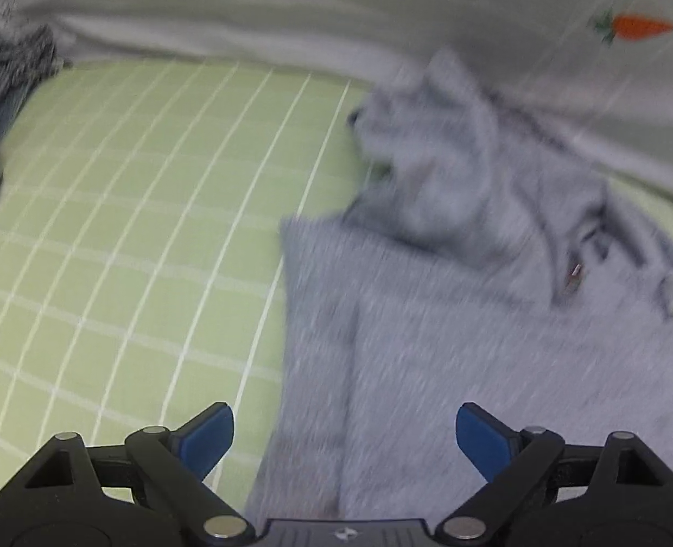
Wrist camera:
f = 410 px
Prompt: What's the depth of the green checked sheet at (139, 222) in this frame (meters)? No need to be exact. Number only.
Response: 0.25

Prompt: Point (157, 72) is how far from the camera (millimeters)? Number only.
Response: 343

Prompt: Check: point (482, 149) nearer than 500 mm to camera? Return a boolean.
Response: true

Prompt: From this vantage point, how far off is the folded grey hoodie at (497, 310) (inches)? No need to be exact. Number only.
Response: 8

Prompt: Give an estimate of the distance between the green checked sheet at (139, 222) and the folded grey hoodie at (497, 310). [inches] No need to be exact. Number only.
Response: 9

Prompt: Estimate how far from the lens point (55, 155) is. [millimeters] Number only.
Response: 281

